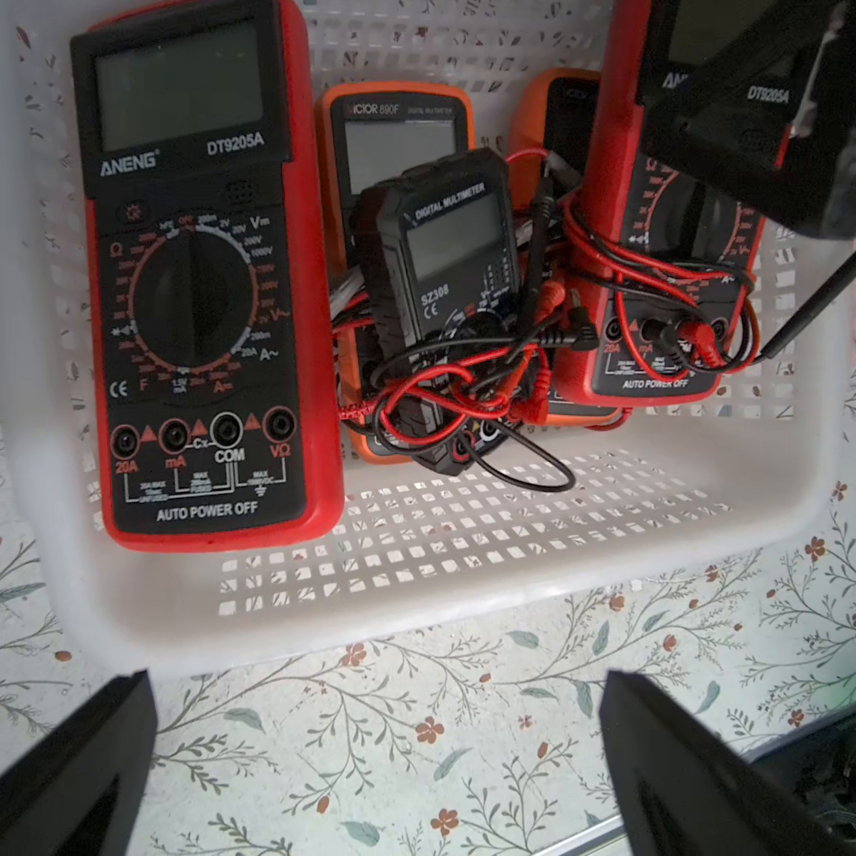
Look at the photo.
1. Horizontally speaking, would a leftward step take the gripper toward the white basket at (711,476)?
no
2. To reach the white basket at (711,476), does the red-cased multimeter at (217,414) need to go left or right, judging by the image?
right
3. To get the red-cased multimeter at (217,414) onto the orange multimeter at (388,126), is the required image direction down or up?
up
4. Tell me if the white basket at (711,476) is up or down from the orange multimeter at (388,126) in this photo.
down
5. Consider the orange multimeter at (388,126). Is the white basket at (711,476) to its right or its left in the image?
right
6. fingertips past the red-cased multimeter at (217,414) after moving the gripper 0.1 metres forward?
yes
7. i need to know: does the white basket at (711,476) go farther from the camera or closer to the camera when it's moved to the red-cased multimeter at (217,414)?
closer
